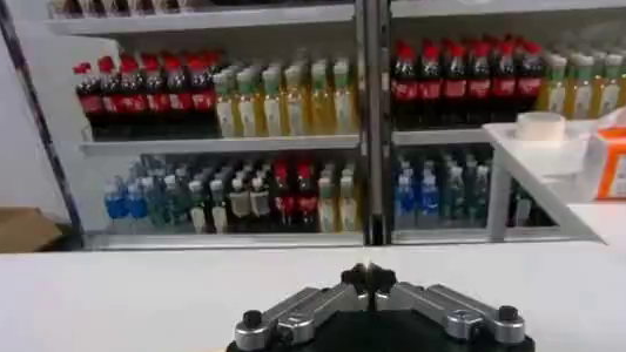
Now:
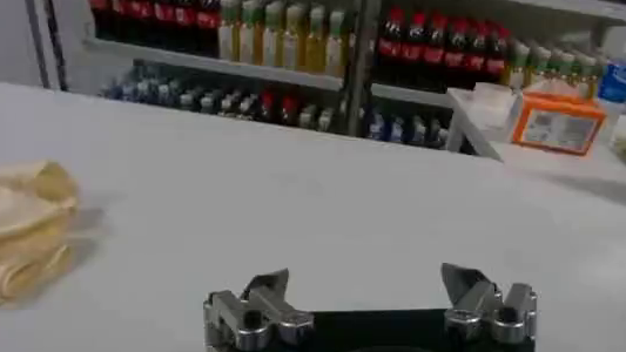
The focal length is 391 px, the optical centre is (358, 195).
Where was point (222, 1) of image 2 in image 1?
[215, 78]
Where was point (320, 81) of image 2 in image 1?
[333, 141]
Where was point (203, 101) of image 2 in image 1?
[213, 185]
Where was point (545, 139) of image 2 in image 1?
out of view
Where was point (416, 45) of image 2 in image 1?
[434, 81]
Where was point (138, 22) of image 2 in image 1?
[133, 118]
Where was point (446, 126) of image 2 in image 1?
[486, 163]
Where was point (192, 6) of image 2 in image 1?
[184, 89]
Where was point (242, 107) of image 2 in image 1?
[255, 183]
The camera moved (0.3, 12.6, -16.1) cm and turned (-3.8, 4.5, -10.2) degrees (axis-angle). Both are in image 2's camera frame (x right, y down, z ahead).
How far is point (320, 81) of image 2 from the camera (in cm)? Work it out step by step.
Match in image 1: (333, 141)
Lens distortion: small
Corrected for the turn = (333, 141) rotated by (3.8, -4.5, 10.2) degrees = (314, 108)
Shift in y = 108 - 81 = 27 px
Pixels from centre = 108 - 195 = -87 px
Depth = (focal length × move down - pixels from centre × move ahead) / shift = (391 × 12.6 - (-87) × (-16.1)) / 27 = (4926.6 - 1400.7) / 27 = 3525.9 / 27 = 130.6 cm
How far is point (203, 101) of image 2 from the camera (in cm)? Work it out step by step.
Match in image 1: (213, 185)
Lens distortion: small
Corrected for the turn = (213, 185) rotated by (3.8, -4.5, 10.2) degrees = (183, 129)
Shift in y = 129 - 101 = 28 px
Pixels from centre = 129 - 195 = -66 px
Depth = (focal length × move down - pixels from centre × move ahead) / shift = (391 × 12.6 - (-66) × (-16.1)) / 28 = (4926.6 - 1062.6) / 28 = 3864 / 28 = 138.0 cm
